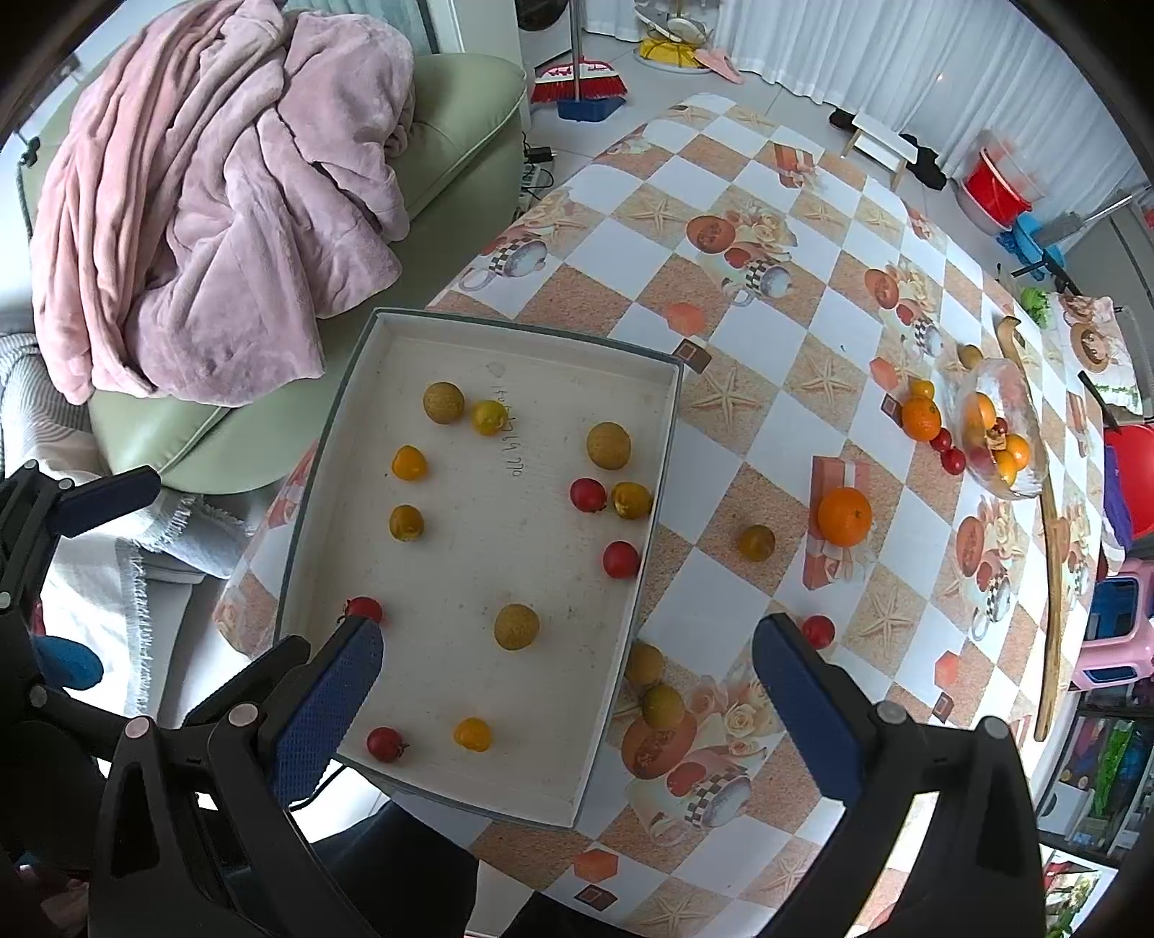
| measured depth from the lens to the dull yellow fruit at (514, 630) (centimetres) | 23 |
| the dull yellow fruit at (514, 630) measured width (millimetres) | 25 |
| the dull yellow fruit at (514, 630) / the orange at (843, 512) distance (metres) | 0.21 |
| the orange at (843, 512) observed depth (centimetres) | 23 |
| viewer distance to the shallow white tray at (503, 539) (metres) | 0.26 |
